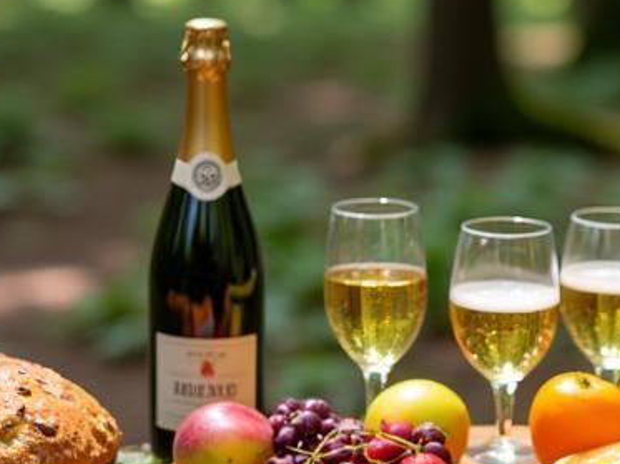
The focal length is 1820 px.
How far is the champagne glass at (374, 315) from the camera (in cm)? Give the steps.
Edge pixels: (367, 198), (367, 407)
Real span ≈ 34.8 cm
Span in pixels = 407 − 198 = 209 px
Distance from the camera = focal length × real span / span in pixels = 1820 × 34.8 / 209 = 303.0 cm
